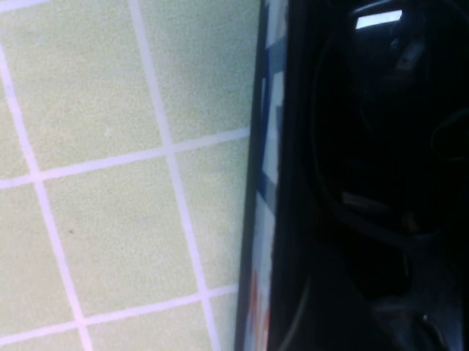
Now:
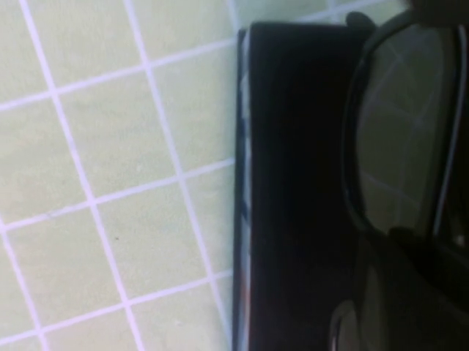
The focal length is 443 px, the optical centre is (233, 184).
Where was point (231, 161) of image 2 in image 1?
[244, 133]
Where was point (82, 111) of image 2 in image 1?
[27, 40]
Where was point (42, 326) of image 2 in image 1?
out of view
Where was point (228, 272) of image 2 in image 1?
[229, 288]
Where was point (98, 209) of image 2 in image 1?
[46, 188]
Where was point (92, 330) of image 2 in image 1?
out of view
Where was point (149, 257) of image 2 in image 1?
[117, 261]
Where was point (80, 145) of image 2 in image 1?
[23, 91]
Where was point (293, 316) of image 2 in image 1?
out of view
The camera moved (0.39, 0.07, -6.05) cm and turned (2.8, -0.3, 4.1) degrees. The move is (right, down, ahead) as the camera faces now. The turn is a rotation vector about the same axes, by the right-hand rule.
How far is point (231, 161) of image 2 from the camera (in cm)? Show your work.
In image 1: (244, 133)
Lens distortion: small
With the camera's turn undone = (244, 133) rotated by (-2.8, 0.3, -4.1) degrees = (243, 154)
Disparity in x = 243 − 231 = 12 px
Pixels from centre = 243 − 233 = 10 px
Depth = (focal length × move right − pixels from centre × move ahead) / disparity = (443 × 0.39 − 10 × (-6.05)) / 12 = (172.77 − (-60.5)) / 12 = 233.27 / 12 = 19.4 cm
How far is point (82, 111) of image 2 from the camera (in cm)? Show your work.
In image 1: (27, 40)
Lens distortion: small
With the camera's turn undone = (27, 40) rotated by (-2.8, 0.3, -4.1) degrees = (24, 79)
Disparity in x = 24 − 82 = -58 px
Pixels from centre = 24 − 233 = -209 px
Depth = (focal length × move right − pixels from centre × move ahead) / disparity = (443 × 0.39 − (-209) × (-6.05)) / (-58) = (172.77 − 1264.45) / (-58) = -1091.68 / (-58) = 18.8 cm
